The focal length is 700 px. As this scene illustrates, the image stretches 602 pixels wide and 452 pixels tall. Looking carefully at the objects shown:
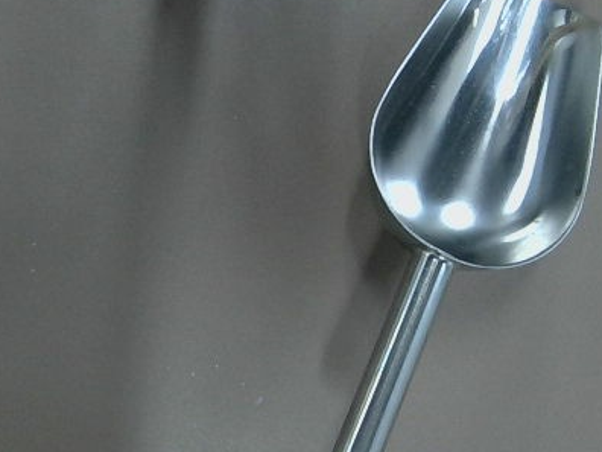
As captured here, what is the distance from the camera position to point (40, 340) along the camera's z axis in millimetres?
316

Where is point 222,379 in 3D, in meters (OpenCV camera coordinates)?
(-0.036, 0.071, 0.325)

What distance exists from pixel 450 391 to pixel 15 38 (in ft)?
0.859

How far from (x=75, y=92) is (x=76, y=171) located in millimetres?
37

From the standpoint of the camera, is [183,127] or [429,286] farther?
[183,127]

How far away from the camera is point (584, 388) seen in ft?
1.130

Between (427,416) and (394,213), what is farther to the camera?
(427,416)

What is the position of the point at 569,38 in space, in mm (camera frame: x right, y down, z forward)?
(123, -86, 330)

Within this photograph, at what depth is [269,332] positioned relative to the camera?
0.328 metres

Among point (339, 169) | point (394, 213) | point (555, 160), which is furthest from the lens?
point (339, 169)

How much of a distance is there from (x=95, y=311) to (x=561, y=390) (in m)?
0.223

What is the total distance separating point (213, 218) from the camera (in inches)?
12.85

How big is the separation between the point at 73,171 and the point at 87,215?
0.021 meters

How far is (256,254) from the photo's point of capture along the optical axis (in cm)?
32.8

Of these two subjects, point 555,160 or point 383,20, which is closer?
point 555,160

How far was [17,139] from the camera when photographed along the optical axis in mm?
317

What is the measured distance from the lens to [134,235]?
32.2 centimetres

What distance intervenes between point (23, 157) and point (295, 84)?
0.131 meters

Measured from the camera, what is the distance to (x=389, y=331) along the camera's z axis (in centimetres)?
28.7

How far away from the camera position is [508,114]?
321 millimetres

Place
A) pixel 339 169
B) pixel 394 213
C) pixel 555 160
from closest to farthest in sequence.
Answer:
1. pixel 394 213
2. pixel 555 160
3. pixel 339 169

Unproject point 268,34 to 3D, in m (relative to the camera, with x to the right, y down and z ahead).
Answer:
(-0.016, -0.091, 0.332)

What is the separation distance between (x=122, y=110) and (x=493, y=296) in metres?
0.196
